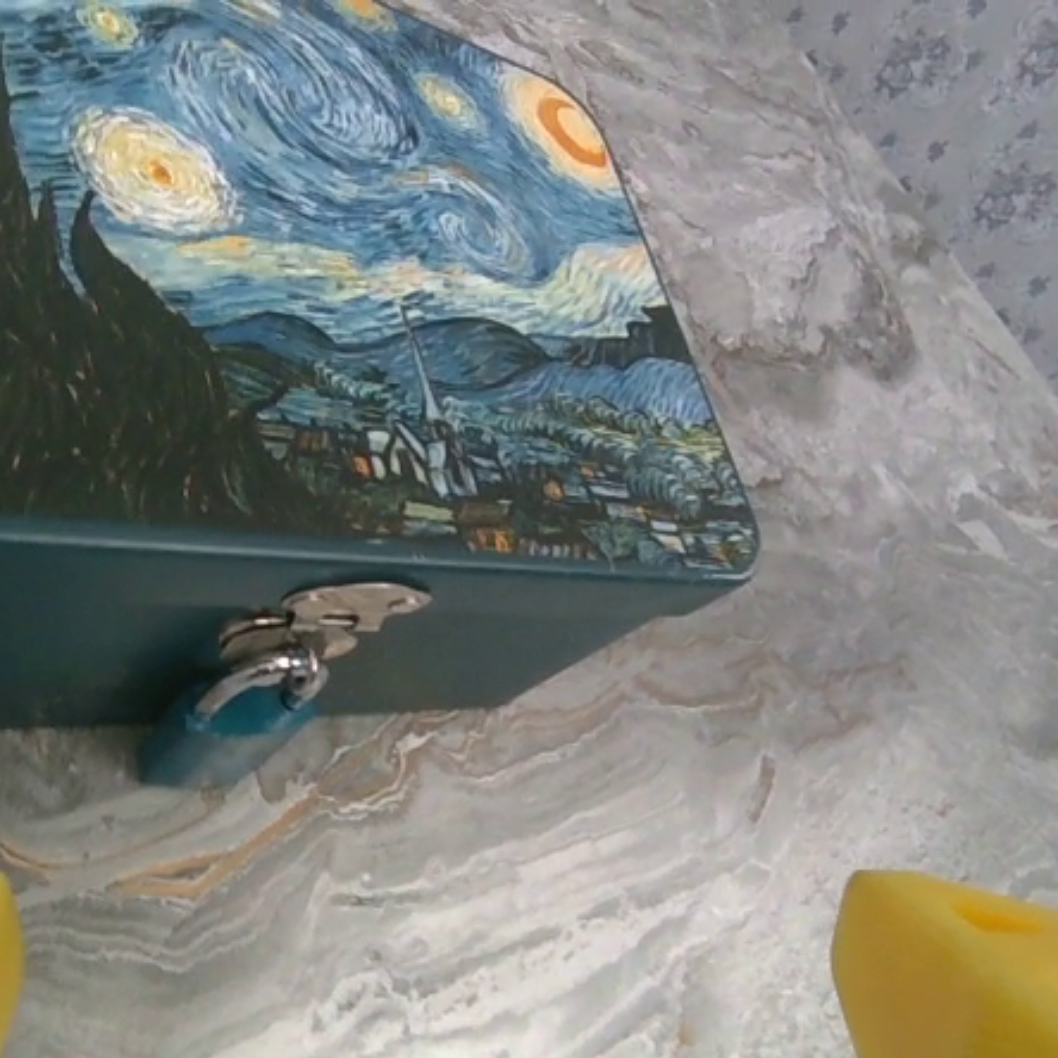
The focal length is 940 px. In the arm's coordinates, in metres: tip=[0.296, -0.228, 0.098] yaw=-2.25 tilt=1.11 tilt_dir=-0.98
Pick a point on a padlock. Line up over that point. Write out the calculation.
Padlock: at (229, 716)
Spot straight below the gripper: (160, 1024)
Offset right in the picture ≈ -0.005 m (measured in the arm's xy plane; from this camera angle, the point appears right of the landing spot)
Offset up in the picture ≈ 0.042 m
Picture right, in the arm's axes = (cos(yaw), sin(yaw)) = (cos(-2.25), sin(-2.25)) = (-0.628, -0.778)
Picture up, in the arm's axes = (-sin(yaw), cos(yaw)) = (0.778, -0.628)
Move = offset right × picture right + offset up × picture up = -0.005 × (-0.628, -0.778) + 0.042 × (0.778, -0.628) = (0.036, -0.022) m
Target = tip + move = (0.296, -0.228) + (0.036, -0.022) = (0.332, -0.250) m
Distance to move = √(0.036² + (-0.022)²) = 0.042 m
Lined up already (within 0.02 m)? 0.042 ≥ 0.02, so no
